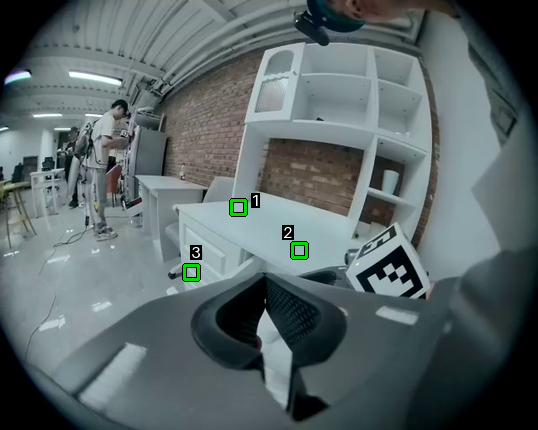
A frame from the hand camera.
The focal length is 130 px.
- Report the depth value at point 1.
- 724 millimetres.
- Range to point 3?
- 556 millimetres.
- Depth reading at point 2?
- 363 millimetres.
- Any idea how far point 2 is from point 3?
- 550 millimetres.
